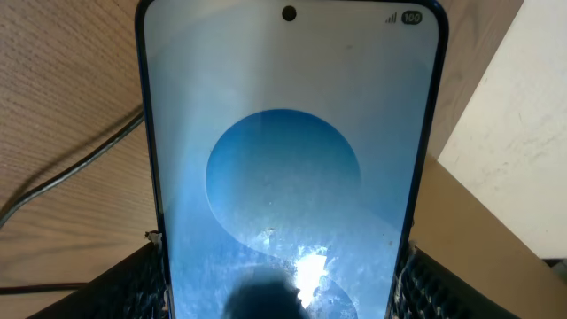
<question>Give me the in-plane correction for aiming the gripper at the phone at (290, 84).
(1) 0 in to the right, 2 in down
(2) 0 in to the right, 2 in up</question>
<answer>(2) 0 in to the right, 2 in up</answer>
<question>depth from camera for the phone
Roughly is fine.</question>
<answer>3 in</answer>
